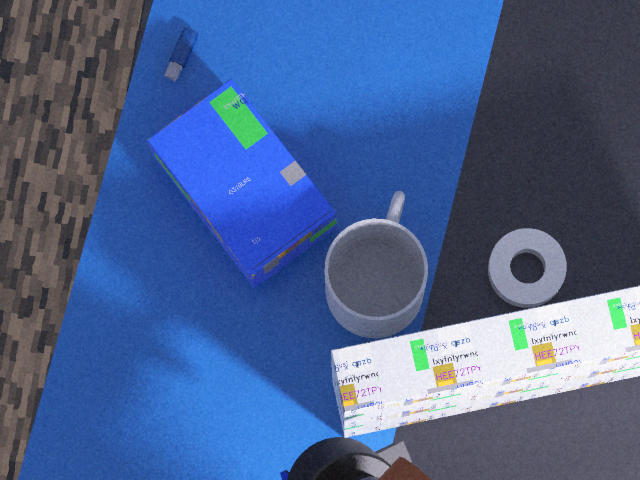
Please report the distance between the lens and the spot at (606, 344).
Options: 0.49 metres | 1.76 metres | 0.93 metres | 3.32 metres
1.76 metres
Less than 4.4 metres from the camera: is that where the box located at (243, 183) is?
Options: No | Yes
Yes
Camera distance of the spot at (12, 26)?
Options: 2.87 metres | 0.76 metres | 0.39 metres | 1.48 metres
2.87 metres
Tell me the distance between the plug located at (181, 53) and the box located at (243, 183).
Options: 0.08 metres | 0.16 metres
0.16 metres
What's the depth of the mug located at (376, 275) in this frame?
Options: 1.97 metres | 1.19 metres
1.97 metres
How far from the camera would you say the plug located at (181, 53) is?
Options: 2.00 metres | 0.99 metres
2.00 metres
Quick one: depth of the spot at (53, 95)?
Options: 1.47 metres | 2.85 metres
2.85 metres
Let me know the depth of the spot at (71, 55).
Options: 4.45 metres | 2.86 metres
2.86 metres
